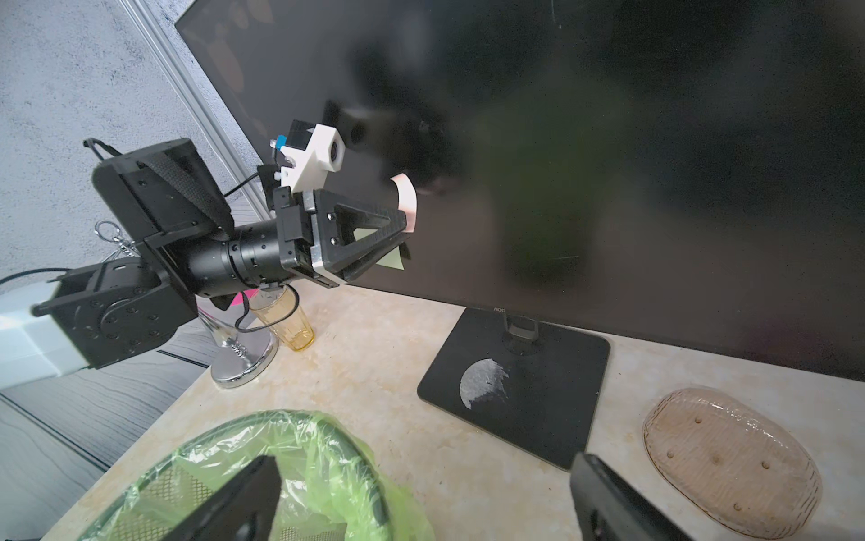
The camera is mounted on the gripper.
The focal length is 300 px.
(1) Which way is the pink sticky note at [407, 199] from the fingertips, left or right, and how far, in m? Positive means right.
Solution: -0.023
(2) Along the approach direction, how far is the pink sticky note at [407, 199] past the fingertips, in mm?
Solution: 244
